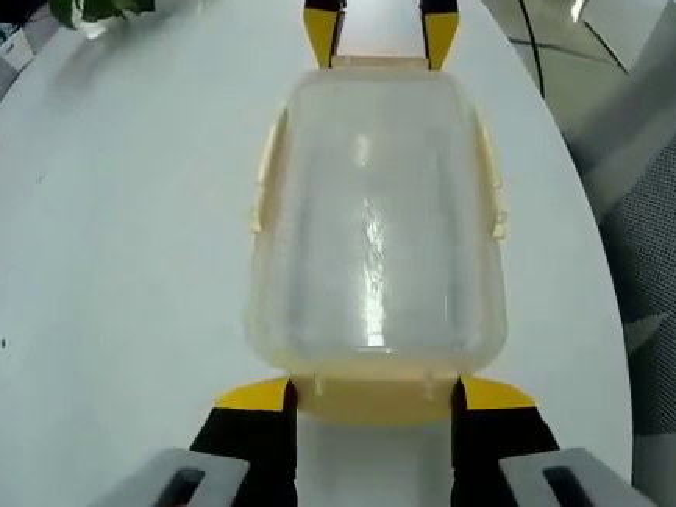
how far away is the container at <373, 230> from the point at <364, 21>
Answer:
around 12.1in
Say the depth of the container at <373, 230>.
Answer:
around 8.2in
I want to know how far the point at <503, 136> is from the point at <578, 379>.
Answer:
around 8.4in
Is the point at <264, 127> nearer the camera than the point at <512, 398> is? (Y/N)
Answer:
N
